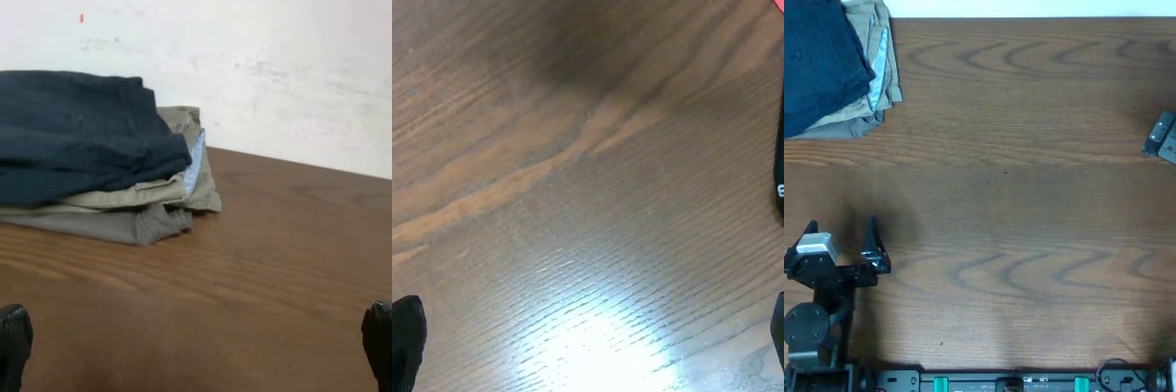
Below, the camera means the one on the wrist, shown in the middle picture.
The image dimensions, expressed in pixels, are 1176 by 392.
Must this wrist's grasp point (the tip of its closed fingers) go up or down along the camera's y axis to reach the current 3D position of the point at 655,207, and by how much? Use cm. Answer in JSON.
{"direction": "up", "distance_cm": 2.6}

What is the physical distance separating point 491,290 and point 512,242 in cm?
3.9

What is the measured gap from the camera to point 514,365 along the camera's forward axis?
264mm

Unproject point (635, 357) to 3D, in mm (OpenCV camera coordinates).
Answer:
(35, 119, 258)

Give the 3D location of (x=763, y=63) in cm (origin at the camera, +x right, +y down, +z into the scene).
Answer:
(12.5, -9.4, 24.6)

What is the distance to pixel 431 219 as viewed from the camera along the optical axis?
265 millimetres

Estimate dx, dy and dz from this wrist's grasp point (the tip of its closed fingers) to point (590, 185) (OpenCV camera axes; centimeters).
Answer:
(0.0, -4.2, 16.2)

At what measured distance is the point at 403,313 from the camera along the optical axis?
0.283ft

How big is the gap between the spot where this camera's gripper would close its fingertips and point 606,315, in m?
0.172

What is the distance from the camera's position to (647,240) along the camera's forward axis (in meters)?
0.255

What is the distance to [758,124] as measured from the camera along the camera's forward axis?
248 mm

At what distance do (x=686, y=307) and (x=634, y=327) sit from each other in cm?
4.1

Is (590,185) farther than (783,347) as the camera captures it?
Yes

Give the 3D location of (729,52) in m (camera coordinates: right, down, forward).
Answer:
(0.101, -0.102, 0.248)

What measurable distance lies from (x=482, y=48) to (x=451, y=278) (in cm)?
17.1

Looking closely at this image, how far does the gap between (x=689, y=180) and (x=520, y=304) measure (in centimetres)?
15.4

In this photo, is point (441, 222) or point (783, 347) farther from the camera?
point (441, 222)

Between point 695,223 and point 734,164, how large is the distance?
5.0 cm

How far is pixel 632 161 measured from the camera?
25.4 centimetres

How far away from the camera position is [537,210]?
0.852 ft

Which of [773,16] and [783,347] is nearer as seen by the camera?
[783,347]

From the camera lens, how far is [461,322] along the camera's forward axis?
266 millimetres

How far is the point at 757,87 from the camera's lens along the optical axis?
9.73 inches

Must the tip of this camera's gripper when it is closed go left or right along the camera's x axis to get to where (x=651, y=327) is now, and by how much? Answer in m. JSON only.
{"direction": "right", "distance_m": 0.045}
